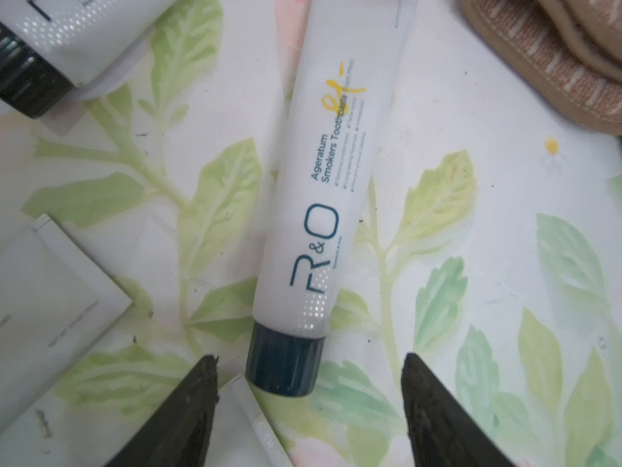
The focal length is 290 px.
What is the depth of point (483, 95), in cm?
13.9
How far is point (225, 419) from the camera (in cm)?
11.6
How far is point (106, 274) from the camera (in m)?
0.115
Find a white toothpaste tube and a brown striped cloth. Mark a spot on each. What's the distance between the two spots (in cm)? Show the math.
White toothpaste tube: at (363, 7), depth: about 12.8 cm
Brown striped cloth: at (602, 28), depth: about 12.7 cm
Difference in the image plane: about 10.5 cm
Depth difference = 12.8 - 12.7 = 0.1 cm
Straight-line distance = sqrt(difference in the image plane^2 + depth difference^2) = sqrt(10.5^2 + 0.1^2) = 10.5 cm
